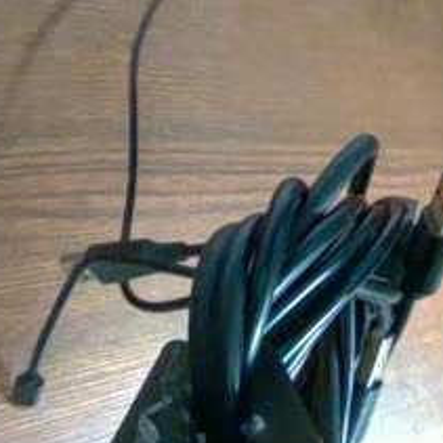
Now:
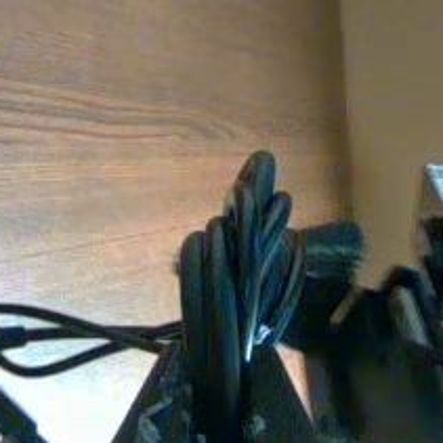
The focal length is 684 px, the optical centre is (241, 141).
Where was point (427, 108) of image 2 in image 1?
out of view
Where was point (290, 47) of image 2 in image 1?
out of view
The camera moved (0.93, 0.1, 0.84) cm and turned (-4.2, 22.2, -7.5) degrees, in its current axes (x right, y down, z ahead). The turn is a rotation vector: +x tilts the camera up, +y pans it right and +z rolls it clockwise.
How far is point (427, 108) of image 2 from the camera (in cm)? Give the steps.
Same point in image 1: out of view, so can't triangulate
Depth ≈ 94.2 cm
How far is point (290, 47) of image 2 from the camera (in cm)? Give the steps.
Same point in image 1: out of view, so can't triangulate
Depth ≈ 79.8 cm
